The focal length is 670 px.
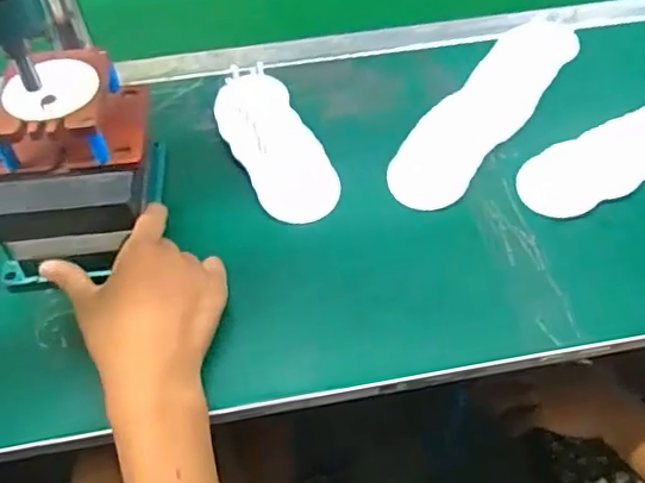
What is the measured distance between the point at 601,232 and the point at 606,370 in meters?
0.249

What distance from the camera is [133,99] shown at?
513 millimetres

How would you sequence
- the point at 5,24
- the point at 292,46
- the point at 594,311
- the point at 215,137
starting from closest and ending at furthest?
the point at 5,24
the point at 594,311
the point at 215,137
the point at 292,46

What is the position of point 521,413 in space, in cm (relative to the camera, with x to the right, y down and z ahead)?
(21.2, 18.3, 71.3)

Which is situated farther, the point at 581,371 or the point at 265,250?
the point at 581,371

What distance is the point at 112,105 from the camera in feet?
1.645

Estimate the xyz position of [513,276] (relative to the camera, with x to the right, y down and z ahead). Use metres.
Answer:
(0.138, 0.025, 0.484)

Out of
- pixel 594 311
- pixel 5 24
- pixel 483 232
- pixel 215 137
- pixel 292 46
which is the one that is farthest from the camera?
pixel 292 46

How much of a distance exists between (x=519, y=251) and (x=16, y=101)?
1.222 ft

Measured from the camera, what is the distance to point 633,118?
0.567 meters

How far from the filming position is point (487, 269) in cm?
48.8

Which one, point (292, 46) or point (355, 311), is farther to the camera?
point (292, 46)

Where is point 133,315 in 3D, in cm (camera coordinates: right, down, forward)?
(-11.6, 4.6, 41.6)

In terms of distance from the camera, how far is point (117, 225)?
1.572 feet

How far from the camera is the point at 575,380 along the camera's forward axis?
69.9cm

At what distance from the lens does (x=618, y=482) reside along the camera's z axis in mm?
613

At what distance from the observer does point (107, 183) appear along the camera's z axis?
471 mm

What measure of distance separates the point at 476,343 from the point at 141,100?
12.06 inches

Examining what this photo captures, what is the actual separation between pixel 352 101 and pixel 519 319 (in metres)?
0.271

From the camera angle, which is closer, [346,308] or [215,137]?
[346,308]

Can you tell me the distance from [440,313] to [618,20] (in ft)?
1.370

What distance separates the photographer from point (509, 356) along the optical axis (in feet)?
1.453

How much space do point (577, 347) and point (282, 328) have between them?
0.655 ft
